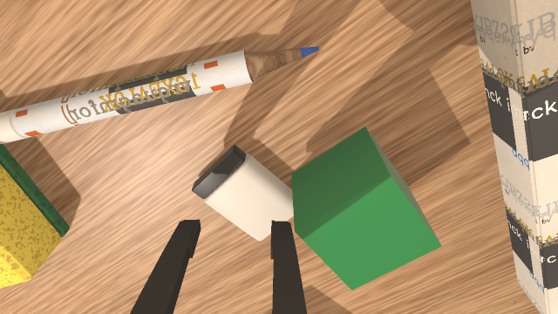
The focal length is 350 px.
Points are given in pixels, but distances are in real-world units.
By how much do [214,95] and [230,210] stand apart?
1.85 inches

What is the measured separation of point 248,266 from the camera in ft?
0.58

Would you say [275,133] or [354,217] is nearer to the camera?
[354,217]

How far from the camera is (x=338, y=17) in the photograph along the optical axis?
11.9 cm

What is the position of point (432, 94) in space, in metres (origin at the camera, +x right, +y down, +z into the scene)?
(0.057, -0.023, 0.132)

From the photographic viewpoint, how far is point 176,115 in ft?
0.45

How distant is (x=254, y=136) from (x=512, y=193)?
0.11 m

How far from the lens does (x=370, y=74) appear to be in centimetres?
12.9

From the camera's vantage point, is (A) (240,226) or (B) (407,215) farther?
(A) (240,226)

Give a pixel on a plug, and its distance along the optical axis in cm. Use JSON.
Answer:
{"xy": [245, 193], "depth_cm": 14.1}

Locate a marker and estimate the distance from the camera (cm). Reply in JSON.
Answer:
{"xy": [145, 92], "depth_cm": 12.1}

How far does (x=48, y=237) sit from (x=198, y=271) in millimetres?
68

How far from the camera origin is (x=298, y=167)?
5.83 inches

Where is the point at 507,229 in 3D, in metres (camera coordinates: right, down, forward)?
(0.107, 0.034, 0.165)

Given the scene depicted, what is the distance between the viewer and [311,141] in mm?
142

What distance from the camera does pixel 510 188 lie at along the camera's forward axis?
0.14 meters

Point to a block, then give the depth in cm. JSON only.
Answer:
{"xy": [359, 212], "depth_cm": 11.4}

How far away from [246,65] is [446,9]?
7.0cm

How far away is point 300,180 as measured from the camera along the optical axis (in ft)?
0.46

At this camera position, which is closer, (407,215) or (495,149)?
(407,215)
